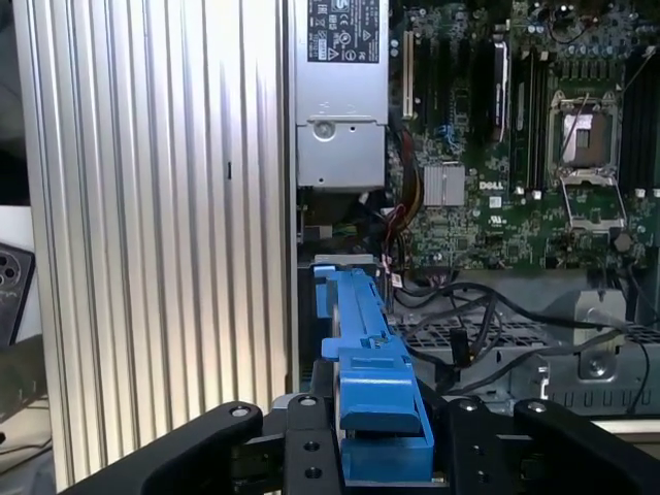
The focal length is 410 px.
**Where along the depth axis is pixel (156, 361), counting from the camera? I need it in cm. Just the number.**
48.4

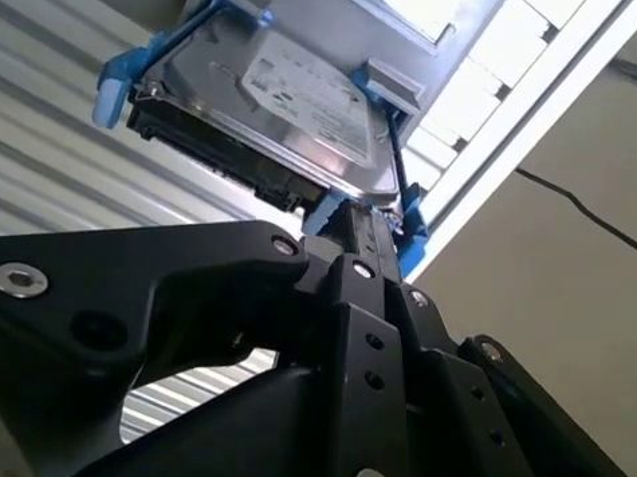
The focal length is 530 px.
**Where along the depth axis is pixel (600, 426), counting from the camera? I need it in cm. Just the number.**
170.5

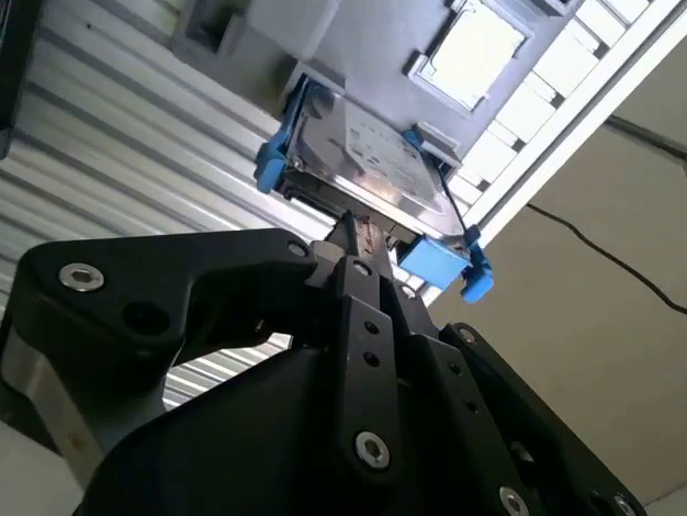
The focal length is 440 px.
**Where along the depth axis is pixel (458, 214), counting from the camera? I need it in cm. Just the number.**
22.8

